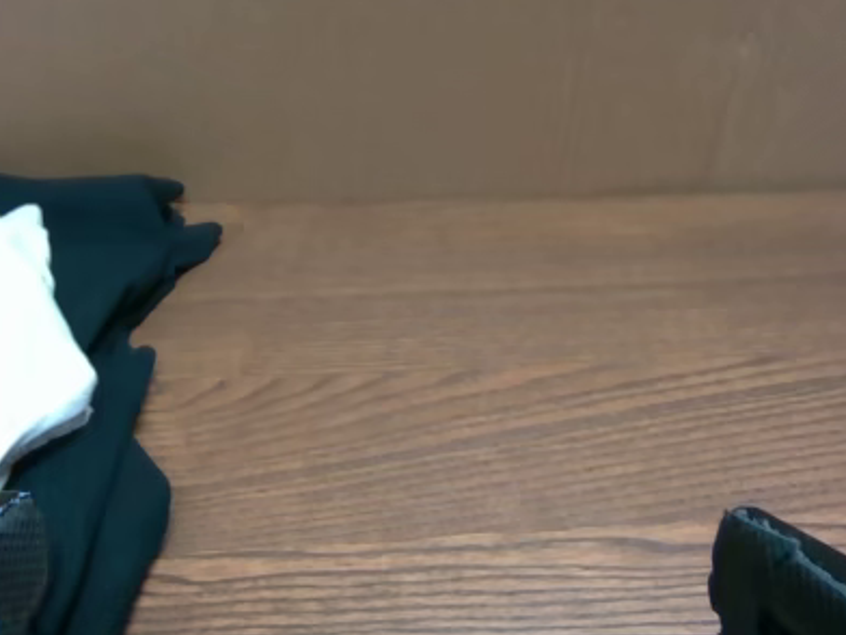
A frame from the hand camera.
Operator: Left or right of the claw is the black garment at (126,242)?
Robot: Left.
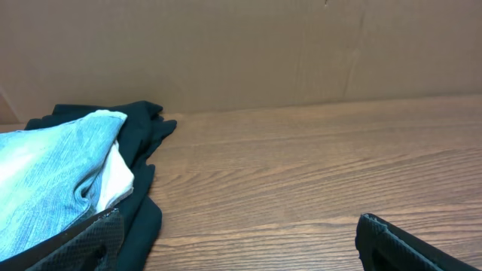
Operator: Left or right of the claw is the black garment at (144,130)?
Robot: Left.
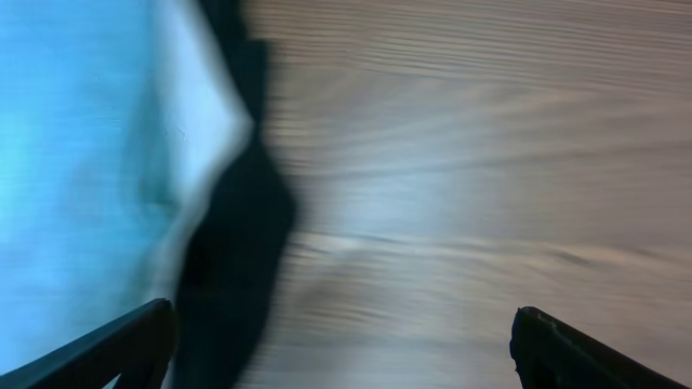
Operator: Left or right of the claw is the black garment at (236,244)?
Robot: Left.
